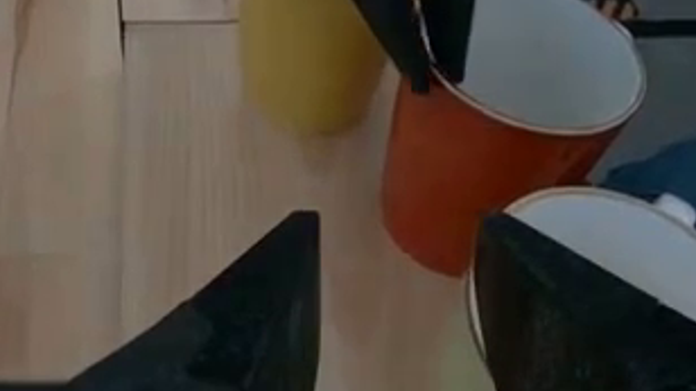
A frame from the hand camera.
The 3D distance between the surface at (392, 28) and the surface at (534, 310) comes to 19 centimeters.
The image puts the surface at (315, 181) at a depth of 39 centimeters.
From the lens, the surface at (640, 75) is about 29 centimeters away.
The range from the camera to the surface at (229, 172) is 38 centimeters.
